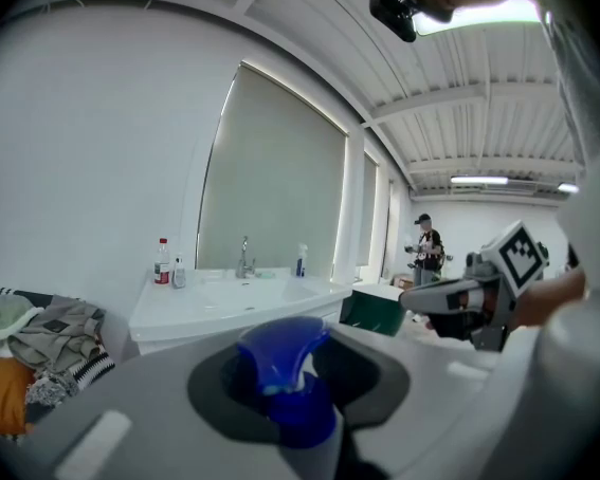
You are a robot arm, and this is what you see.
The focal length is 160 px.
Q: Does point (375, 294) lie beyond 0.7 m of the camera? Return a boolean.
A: true
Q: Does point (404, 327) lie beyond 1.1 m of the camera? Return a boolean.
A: true
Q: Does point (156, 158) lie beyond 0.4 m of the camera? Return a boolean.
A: true
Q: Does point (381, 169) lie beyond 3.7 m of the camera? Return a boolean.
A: false
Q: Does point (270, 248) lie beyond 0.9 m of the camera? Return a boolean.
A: true
